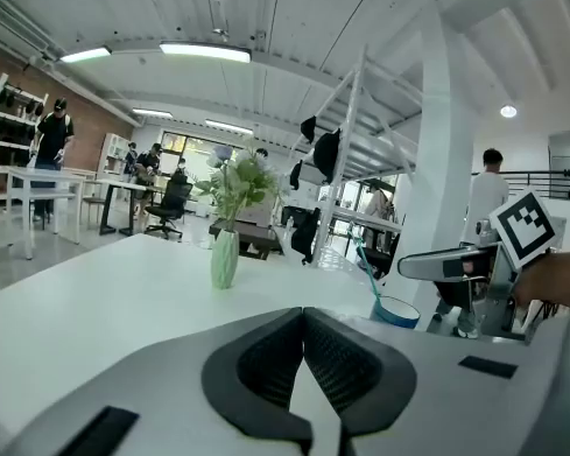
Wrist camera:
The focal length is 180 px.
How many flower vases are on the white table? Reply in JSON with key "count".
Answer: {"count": 1}
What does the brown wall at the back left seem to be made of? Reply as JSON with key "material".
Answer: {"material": "brick"}
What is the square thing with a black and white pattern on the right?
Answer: It is a fiducial marker tag.
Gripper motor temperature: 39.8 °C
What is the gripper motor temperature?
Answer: 39.8 °C
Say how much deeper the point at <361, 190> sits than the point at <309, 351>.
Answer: About 405.5 cm
